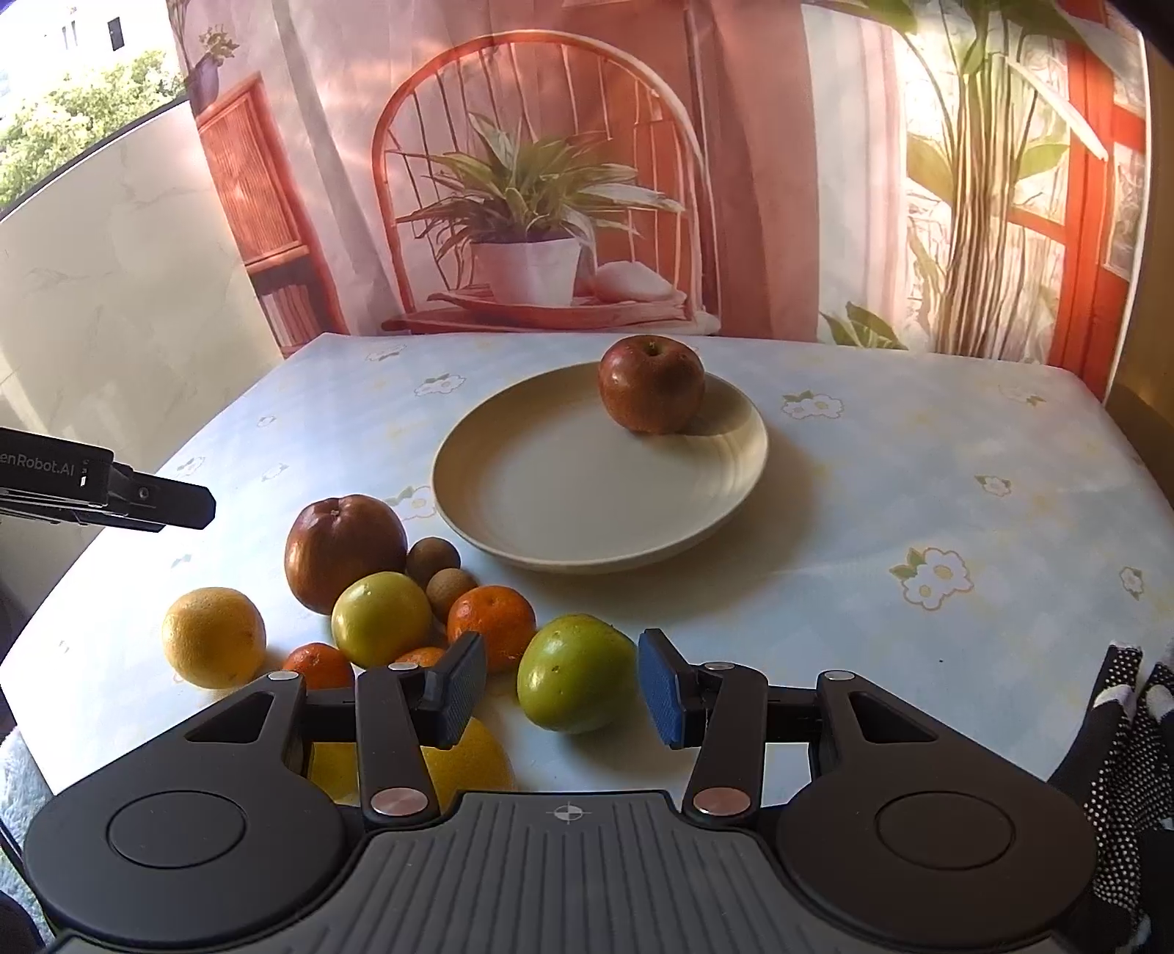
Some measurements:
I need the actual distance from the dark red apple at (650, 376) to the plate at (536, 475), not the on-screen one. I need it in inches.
about 3.7 inches
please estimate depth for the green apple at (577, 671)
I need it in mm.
about 192 millimeters
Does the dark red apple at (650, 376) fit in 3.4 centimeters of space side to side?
no
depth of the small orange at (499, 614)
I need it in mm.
about 234 millimeters
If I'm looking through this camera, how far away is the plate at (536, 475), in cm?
about 35.1 centimeters
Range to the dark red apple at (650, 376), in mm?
about 326 millimeters
